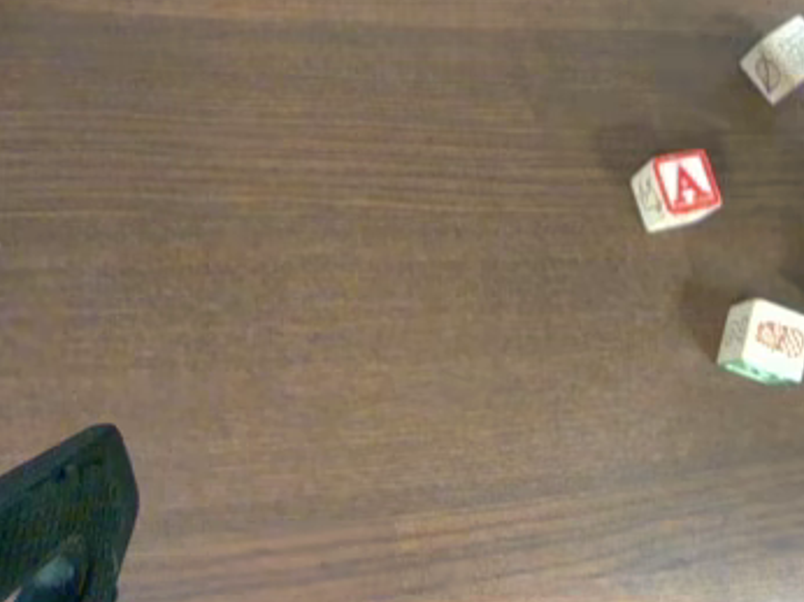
Would you say the pale block at pixel (788, 56) is less than 0.2 metres from the gripper's fingertips? Write 1 for yes and 0 for no.
0

